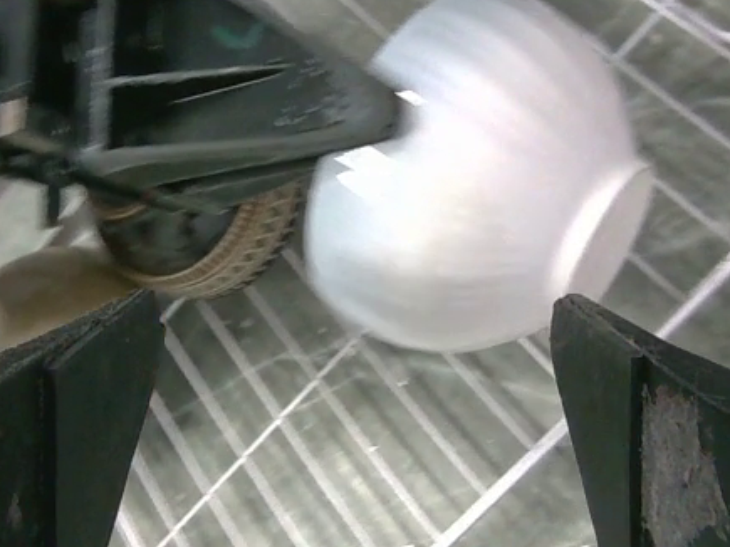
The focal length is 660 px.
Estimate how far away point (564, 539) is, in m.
0.281
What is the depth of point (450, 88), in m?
0.167
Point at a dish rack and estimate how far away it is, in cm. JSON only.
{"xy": [331, 480], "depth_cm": 33.0}
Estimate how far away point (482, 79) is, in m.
0.167
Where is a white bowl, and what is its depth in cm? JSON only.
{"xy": [504, 203], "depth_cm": 16.6}
